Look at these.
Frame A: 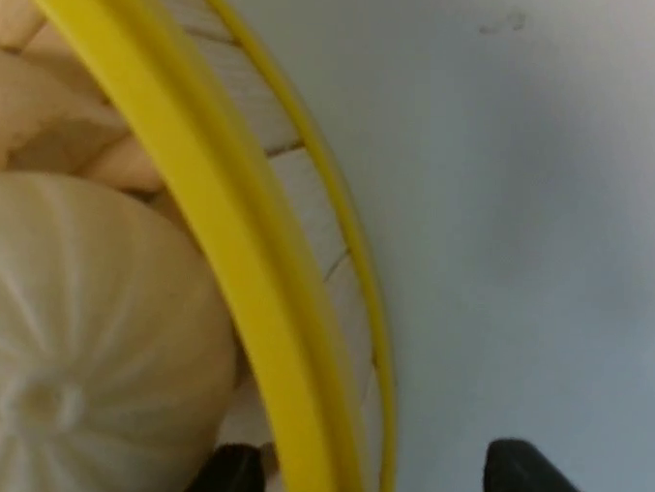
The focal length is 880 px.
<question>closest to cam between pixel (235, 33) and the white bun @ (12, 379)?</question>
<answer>The white bun @ (12, 379).</answer>
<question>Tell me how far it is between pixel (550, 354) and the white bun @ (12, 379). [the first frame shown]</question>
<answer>9.0 cm.</answer>
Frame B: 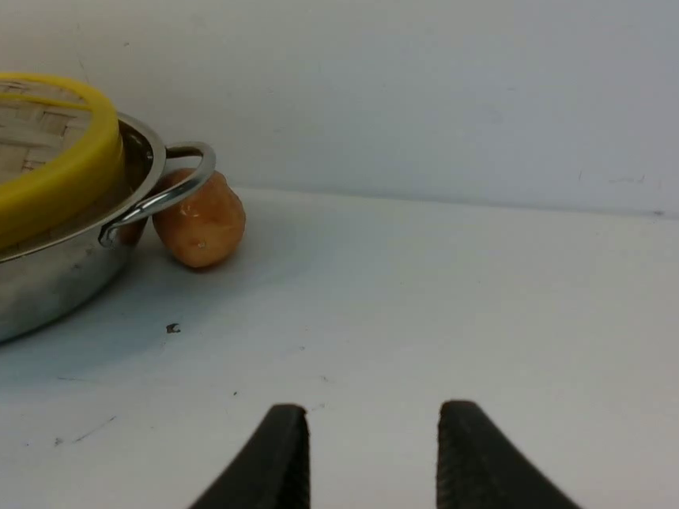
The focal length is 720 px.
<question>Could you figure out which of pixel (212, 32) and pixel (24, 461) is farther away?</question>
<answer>Pixel (212, 32).</answer>
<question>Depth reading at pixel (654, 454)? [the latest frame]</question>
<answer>33.7 cm.</answer>
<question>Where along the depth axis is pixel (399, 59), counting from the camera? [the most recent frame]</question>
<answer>52.8 cm.</answer>
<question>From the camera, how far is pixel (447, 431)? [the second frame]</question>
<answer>10.6 cm.</answer>
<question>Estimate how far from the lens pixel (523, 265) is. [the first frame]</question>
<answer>14.5 cm.</answer>
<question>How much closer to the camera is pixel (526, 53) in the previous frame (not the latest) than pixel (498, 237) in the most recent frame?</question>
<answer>38.2 cm.</answer>
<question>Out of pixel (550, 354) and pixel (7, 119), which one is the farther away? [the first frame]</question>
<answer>Pixel (550, 354).</answer>
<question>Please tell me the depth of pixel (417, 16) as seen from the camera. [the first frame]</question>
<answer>14.2 cm.</answer>
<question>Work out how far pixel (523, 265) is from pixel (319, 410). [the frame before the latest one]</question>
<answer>6.6 cm.</answer>
